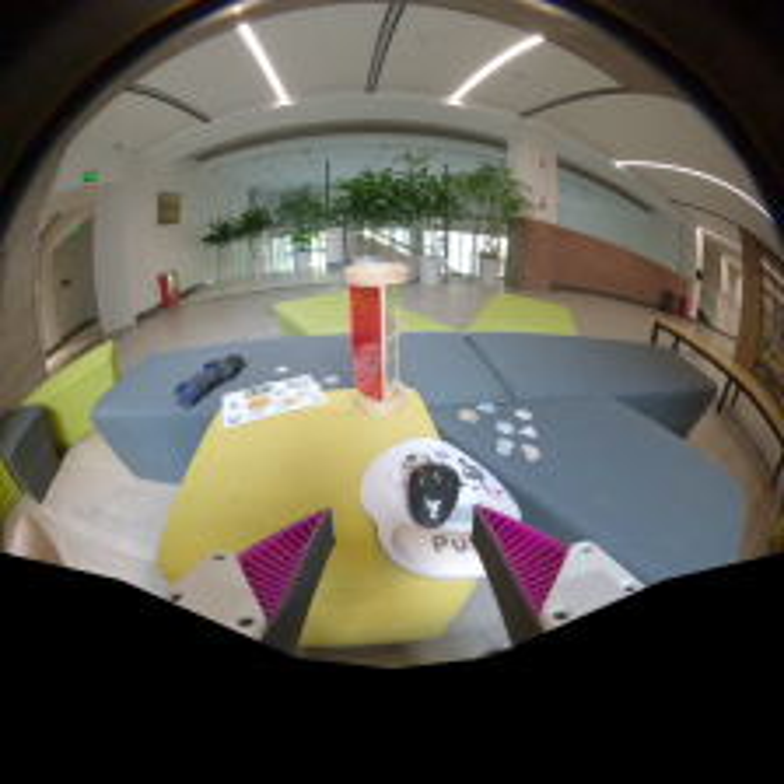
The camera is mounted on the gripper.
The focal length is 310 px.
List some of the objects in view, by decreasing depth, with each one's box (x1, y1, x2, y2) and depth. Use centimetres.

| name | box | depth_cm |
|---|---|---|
| green potted plant | [234, 206, 276, 266] | 520.1 |
| green potted plant | [203, 214, 238, 280] | 513.5 |
| green potted plant | [276, 186, 326, 270] | 511.9 |
| red fire extinguisher box | [158, 270, 178, 308] | 398.3 |
| green potted plant | [399, 150, 466, 284] | 344.1 |
| green potted plant | [458, 161, 532, 287] | 341.9 |
| green potted plant | [329, 168, 402, 248] | 332.5 |
| dark blue folded umbrella | [175, 354, 245, 410] | 72.3 |
| small round sticker | [497, 438, 514, 455] | 53.2 |
| black computer mouse | [406, 462, 462, 528] | 33.8 |
| white mouse pad | [360, 438, 522, 581] | 27.9 |

